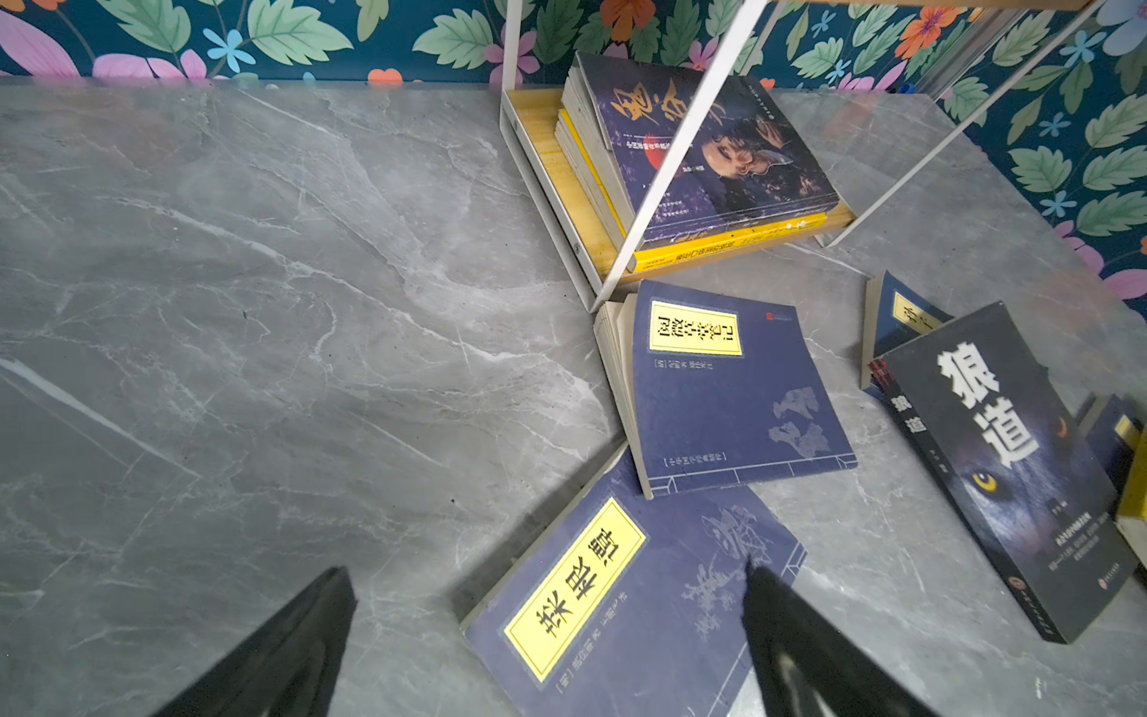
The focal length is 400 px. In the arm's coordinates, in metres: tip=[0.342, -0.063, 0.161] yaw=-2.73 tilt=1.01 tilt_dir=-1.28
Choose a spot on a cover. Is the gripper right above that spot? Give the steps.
Cover: pixel (735, 409)
Spot straight below the gripper: (499, 606)
Offset right in the picture ≈ 0.160 m
Offset up in the picture ≈ 0.112 m
Picture right, in the arm's axes = (cos(yaw), sin(yaw)) = (cos(-2.73), sin(-2.73)) = (-0.916, -0.400)
Picture up, in the arm's axes = (-sin(yaw), cos(yaw)) = (0.400, -0.916)
Move = offset right · picture right + offset up · picture up = 0.160 · (-0.916, -0.400) + 0.112 · (0.400, -0.916) = (-0.102, -0.167) m
Target = tip + move = (0.342, -0.063) + (-0.102, -0.167) = (0.240, -0.230) m
Length of the move = √((-0.102)² + (-0.167)²) = 0.196 m
Lined up (within 0.02 m)? 0.196 ≥ 0.02, so no
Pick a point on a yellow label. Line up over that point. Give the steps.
Yellow label: pixel (543, 628)
Spot straight below the gripper: (499, 606)
Offset right in the picture ≈ 0.024 m
Offset up in the picture ≈ -0.009 m
Picture right, in the arm's axes = (cos(yaw), sin(yaw)) = (cos(-2.73), sin(-2.73)) = (-0.916, -0.400)
Picture up, in the arm's axes = (-sin(yaw), cos(yaw)) = (0.400, -0.916)
Move = offset right · picture right + offset up · picture up = 0.024 · (-0.916, -0.400) + (-0.009) · (0.400, -0.916) = (-0.026, -0.001) m
Target = tip + move = (0.342, -0.063) + (-0.026, -0.001) = (0.316, -0.064) m
Length of the move = √((-0.026)² + (-0.001)²) = 0.026 m
Already lined up (within 0.02 m)? 0.026 ≥ 0.02, so no
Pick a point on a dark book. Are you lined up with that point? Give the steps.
Dark book: pixel (981, 414)
Spot straight below the gripper: (499, 606)
Offset right in the picture ≈ 0.383 m
Offset up in the picture ≈ 0.125 m
Picture right, in the arm's axes = (cos(yaw), sin(yaw)) = (cos(-2.73), sin(-2.73)) = (-0.916, -0.400)
Picture up, in the arm's axes = (-sin(yaw), cos(yaw)) = (0.400, -0.916)
Move = offset right · picture right + offset up · picture up = 0.383 · (-0.916, -0.400) + 0.125 · (0.400, -0.916) = (-0.301, -0.268) m
Target = tip + move = (0.342, -0.063) + (-0.301, -0.268) = (0.041, -0.331) m
Length of the move = √((-0.301)² + (-0.268)²) = 0.403 m
Lined up (within 0.02 m)? 0.403 ≥ 0.02, so no
